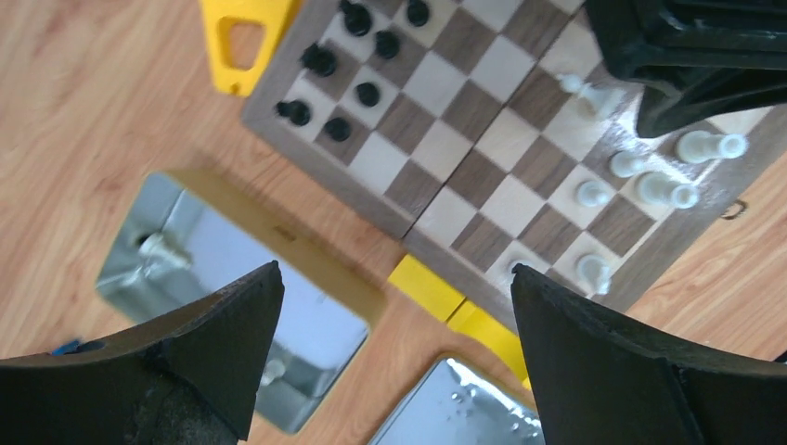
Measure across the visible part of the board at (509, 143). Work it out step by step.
Physical size ≈ 28.5 cm
Opposite edges: (296, 23), (687, 244)
Size in the image = √((687 − 296)² + (244 − 23)²) = 449 px
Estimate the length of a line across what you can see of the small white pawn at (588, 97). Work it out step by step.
Physical size ≈ 3.4 cm
Opposite edges: (562, 89), (617, 107)
Size in the image = √((617 − 562)² + (107 − 89)²) = 58 px
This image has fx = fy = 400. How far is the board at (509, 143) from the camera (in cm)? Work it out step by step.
Depth = focal length × physical size / size in the image = 400 × 28.5 / 449 = 25.4 cm
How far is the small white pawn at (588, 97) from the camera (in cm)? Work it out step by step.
Depth = focal length × physical size / size in the image = 400 × 3.4 / 58 = 23.4 cm
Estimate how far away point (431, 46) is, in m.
0.249
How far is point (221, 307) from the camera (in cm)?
9.9
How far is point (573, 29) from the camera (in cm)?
23.4
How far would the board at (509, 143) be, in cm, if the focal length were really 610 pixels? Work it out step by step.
Depth = focal length × physical size / size in the image = 610 × 28.5 / 449 = 38.7 cm
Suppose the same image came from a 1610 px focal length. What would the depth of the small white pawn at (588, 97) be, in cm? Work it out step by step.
Depth = focal length × physical size / size in the image = 1610 × 3.4 / 58 = 94.4 cm
